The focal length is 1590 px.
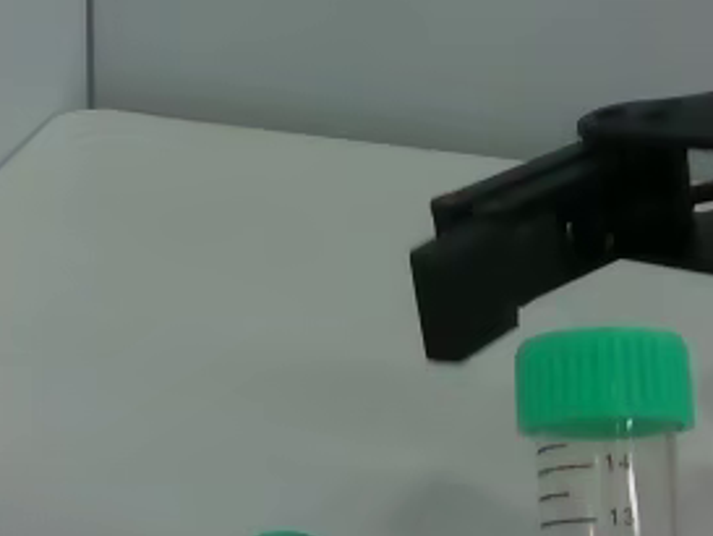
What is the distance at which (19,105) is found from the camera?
74.8 centimetres

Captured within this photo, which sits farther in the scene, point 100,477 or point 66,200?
point 66,200

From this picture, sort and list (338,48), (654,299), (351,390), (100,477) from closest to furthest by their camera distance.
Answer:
1. (100,477)
2. (351,390)
3. (654,299)
4. (338,48)

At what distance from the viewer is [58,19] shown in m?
0.779

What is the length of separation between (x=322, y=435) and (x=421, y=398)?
0.154 feet

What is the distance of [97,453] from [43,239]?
168 millimetres

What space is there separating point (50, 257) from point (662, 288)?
0.260 m

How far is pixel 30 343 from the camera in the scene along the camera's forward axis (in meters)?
0.601

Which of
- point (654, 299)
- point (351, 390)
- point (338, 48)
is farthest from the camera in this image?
point (338, 48)

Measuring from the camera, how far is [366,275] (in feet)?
2.217

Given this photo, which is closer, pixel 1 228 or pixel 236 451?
pixel 236 451

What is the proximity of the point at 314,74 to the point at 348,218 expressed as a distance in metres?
0.115

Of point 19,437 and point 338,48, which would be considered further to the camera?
point 338,48

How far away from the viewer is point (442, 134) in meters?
0.815

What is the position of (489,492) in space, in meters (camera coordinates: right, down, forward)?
(0.045, 0.076, 0.538)

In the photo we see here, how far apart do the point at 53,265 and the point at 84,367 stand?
0.086 m

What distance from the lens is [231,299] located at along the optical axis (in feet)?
2.118

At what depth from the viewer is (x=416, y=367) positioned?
610 mm

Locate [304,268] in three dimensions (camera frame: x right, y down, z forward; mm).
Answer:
(-22, 0, 678)

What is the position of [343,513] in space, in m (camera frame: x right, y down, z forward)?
(-0.004, 0.080, 0.520)

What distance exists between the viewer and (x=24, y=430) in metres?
0.547

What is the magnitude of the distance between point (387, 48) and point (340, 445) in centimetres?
29.7

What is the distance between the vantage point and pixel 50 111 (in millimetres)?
794
